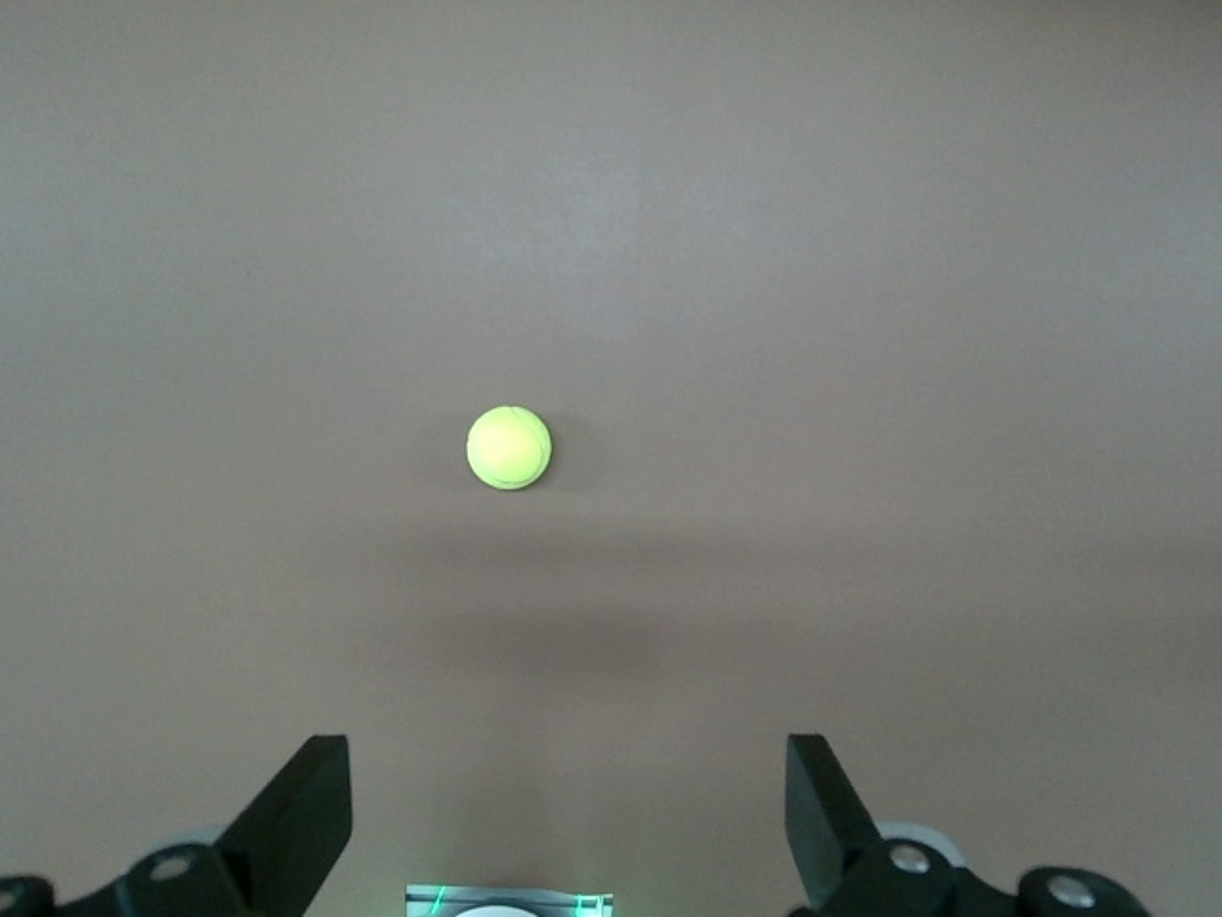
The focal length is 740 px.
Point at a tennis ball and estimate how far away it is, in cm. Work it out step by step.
Location: (506, 440)
Opposite edges: (466, 447), (550, 447)
Size in the image = 550 − 466 = 84 px
Physical size ≈ 6.5 cm
Depth = focal length × physical size ÷ size in the image = 740 × 6.5 ÷ 84 = 57.3 cm
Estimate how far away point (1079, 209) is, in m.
0.594
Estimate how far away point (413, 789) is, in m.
0.674
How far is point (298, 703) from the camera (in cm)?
65.9
